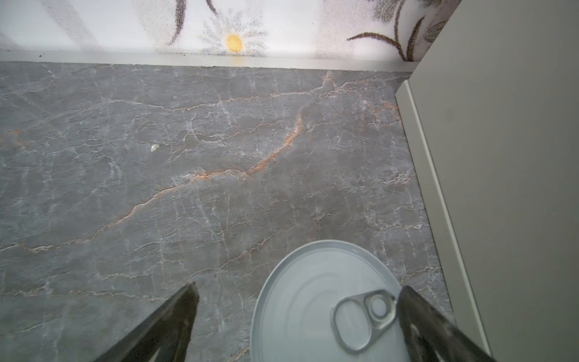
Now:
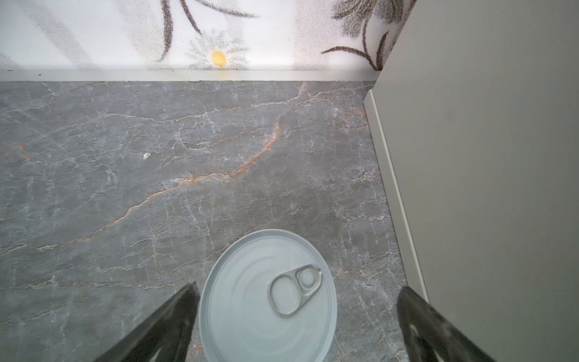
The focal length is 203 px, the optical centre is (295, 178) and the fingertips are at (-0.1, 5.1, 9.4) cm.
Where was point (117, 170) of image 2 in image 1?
[122, 163]
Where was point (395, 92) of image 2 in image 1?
[439, 82]
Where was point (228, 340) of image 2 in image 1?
out of view
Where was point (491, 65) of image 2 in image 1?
out of view
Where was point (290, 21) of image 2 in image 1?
[316, 2]
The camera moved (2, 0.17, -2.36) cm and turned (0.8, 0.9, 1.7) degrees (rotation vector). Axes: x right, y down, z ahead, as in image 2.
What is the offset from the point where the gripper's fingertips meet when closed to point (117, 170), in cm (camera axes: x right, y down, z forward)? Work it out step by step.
In image 1: (122, 163)
Lens distortion: small
Corrected for the turn = (122, 163) rotated by (-0.8, -0.9, -1.7) degrees = (116, 171)
Disparity in x = 116 - 117 = -1 px, too small to triangulate
Depth ≈ 19.7 cm
Right of the camera = (x - centre x) × depth / focal length = (117 - 295) × 19.7 / 203 = -17.3 cm
Down from the camera = (y - centre y) × depth / focal length = (170 - 178) × 19.7 / 203 = -0.8 cm
Offset = (right, down, depth) - fingertips = (-17.3, -0.8, 19.7) - (-0.1, 5.1, 9.4) = (-17.2, -5.9, 10.3) cm
Would the fingertips close on that exact spot? no
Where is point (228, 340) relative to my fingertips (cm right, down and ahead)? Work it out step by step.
In image 1: out of view, so can't triangulate
Depth ≈ 10.6 cm
Right of the camera ≈ -3.6 cm
Down from the camera ≈ 7.9 cm
Offset = (right, down, depth) - fingertips = (-3.6, 7.9, 10.6) - (-0.1, 5.1, 9.4) = (-3.5, 2.8, 1.2) cm
Would the fingertips close on that exact spot? no
